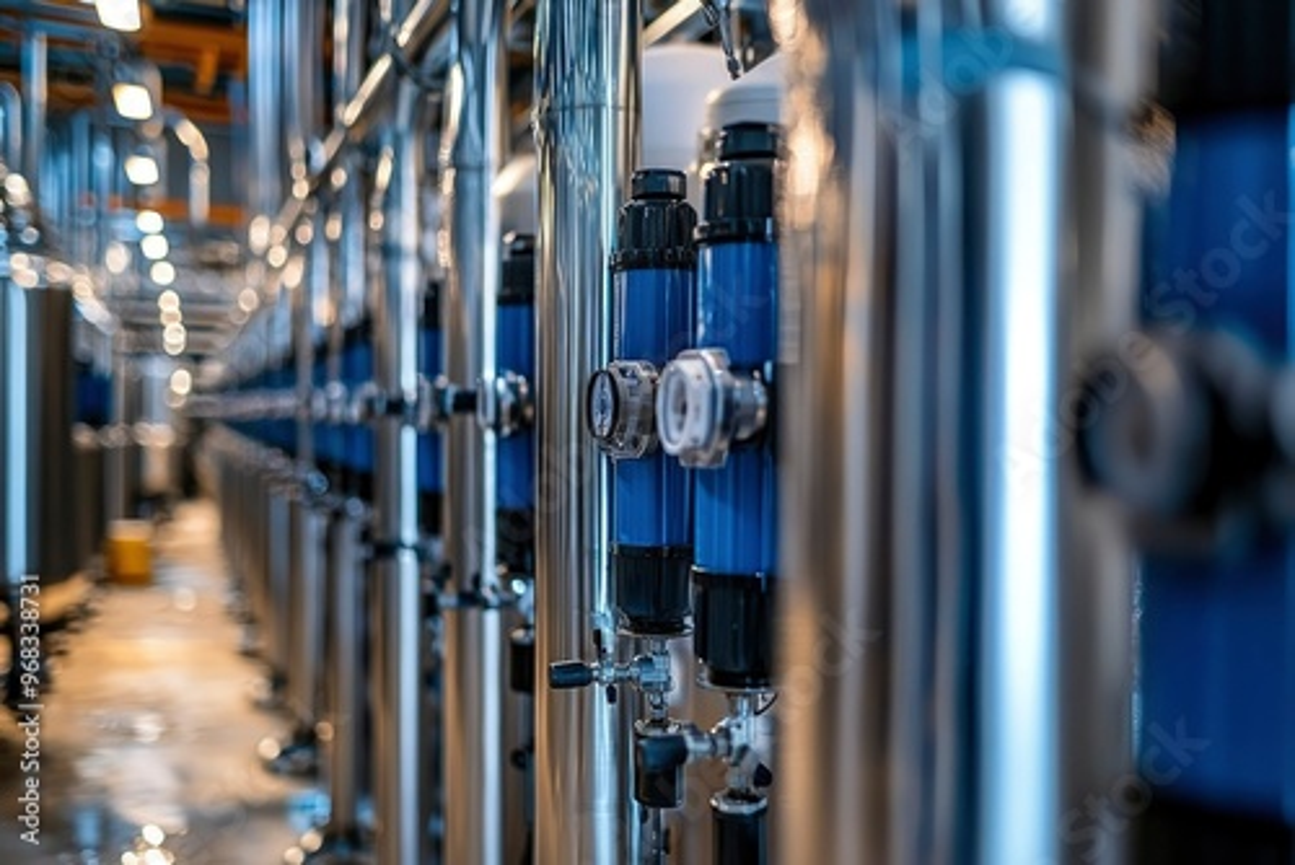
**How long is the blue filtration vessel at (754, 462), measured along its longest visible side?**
Lengthwise, the blue filtration vessel at (754, 462) comes in at around 0.59 m.

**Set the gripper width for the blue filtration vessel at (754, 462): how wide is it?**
The blue filtration vessel at (754, 462) is roughly 0.08 m across.

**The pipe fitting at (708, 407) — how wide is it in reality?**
The width across the pipe fitting at (708, 407) works out to 0.11 m.

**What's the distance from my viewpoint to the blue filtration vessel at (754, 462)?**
In camera coordinates, the blue filtration vessel at (754, 462) has a depth of 2.15 m.

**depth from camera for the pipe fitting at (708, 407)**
From the viewpoint of this photo, the pipe fitting at (708, 407) is 2.11 m away.

